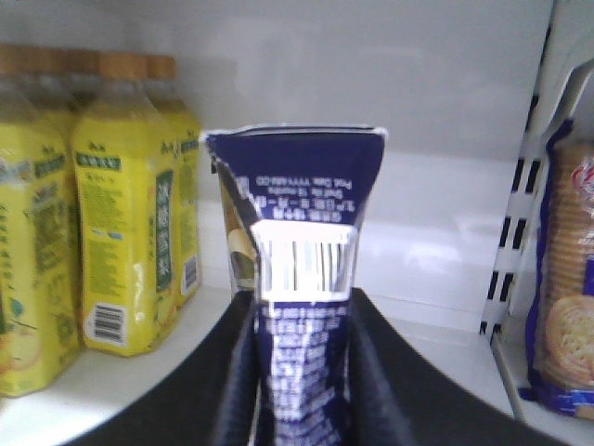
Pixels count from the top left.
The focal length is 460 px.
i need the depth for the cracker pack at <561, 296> About 304 mm
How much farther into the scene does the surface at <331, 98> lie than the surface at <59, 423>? About 107 mm
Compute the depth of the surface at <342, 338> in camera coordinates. About 89 mm
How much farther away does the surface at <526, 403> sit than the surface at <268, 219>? About 226 mm
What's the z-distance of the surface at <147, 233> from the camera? About 318 mm
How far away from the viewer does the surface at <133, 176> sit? About 298 mm
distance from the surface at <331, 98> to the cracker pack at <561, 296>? About 221 mm
